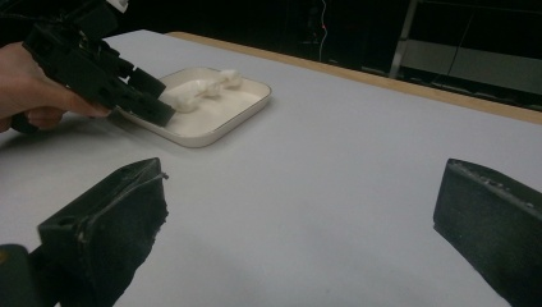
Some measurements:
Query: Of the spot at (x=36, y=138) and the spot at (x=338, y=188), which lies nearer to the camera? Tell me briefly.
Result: It's the spot at (x=338, y=188).
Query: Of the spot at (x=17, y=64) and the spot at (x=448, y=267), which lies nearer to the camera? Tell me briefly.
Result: It's the spot at (x=448, y=267).
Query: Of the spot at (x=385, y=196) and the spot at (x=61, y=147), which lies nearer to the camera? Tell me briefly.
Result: It's the spot at (x=385, y=196).
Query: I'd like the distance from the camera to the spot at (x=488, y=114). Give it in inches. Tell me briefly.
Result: Approximately 13.7 inches.
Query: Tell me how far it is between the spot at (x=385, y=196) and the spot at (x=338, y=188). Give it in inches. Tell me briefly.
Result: It comes to 1.5 inches.
